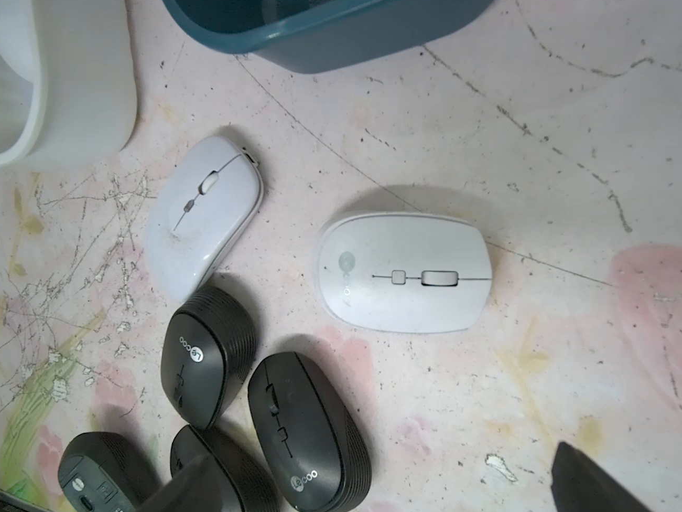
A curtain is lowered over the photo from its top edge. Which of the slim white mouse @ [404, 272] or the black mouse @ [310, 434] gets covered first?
The slim white mouse
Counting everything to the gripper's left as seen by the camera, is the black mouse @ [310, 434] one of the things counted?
Yes
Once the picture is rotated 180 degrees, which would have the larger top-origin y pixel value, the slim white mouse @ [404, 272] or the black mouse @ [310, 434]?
The slim white mouse
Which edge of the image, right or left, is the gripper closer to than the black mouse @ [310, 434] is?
Right
